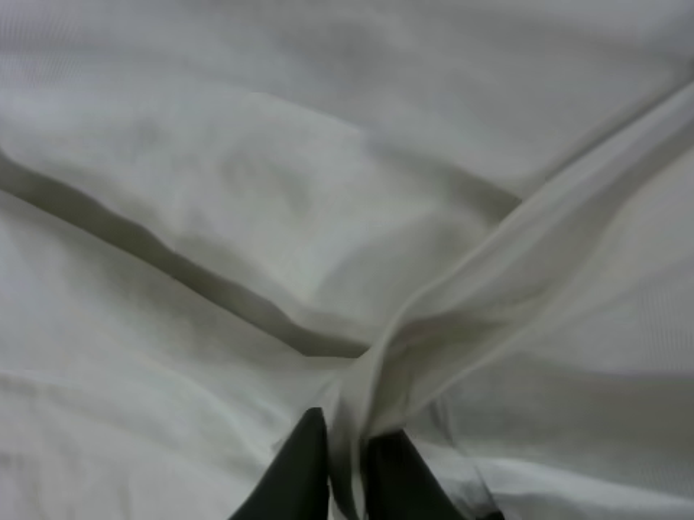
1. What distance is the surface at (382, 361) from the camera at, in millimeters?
117 mm
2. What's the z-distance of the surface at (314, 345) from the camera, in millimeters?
122 mm
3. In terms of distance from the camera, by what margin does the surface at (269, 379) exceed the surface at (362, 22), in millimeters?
34 mm
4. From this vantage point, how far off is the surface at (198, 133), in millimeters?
112 mm
